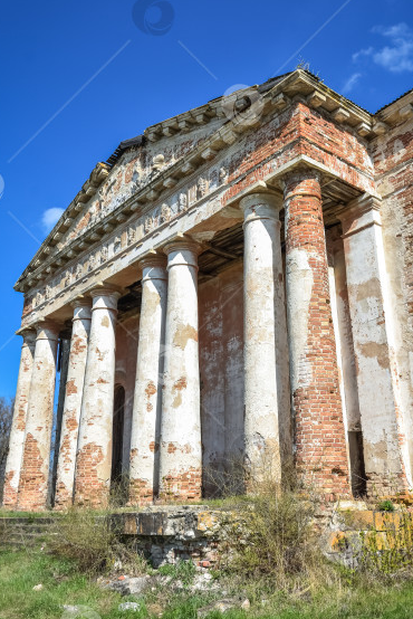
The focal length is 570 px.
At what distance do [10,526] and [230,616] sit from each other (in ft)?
26.4

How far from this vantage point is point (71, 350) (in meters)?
16.5

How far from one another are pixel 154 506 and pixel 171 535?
208 cm

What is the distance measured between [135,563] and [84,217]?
1219 cm

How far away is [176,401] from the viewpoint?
38.5 ft

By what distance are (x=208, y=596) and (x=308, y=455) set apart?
2.55m

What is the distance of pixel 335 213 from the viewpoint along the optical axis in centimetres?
1148

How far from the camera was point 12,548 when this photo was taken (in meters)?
11.4

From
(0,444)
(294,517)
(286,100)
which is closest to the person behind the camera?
(294,517)

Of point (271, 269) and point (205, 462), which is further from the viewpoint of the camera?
point (205, 462)

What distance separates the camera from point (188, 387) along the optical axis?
11.8m

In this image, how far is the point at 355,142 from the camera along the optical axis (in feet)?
37.0

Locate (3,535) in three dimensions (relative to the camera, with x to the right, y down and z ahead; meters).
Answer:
(-4.21, 4.70, 12.22)

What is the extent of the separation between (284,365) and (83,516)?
4139 millimetres

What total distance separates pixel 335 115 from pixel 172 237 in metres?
4.46

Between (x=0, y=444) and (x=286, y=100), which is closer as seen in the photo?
(x=286, y=100)

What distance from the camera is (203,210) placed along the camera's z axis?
1242cm

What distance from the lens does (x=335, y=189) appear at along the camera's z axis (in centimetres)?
1089

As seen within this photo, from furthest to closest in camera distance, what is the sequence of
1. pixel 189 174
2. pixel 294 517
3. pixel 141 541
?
pixel 189 174
pixel 141 541
pixel 294 517

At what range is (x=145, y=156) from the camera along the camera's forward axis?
15.4 meters

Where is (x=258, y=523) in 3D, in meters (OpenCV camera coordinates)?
(0.65, 2.67, 7.21)

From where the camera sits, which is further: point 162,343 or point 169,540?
point 162,343

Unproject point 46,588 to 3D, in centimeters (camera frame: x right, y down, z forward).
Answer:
(-226, 394, 830)
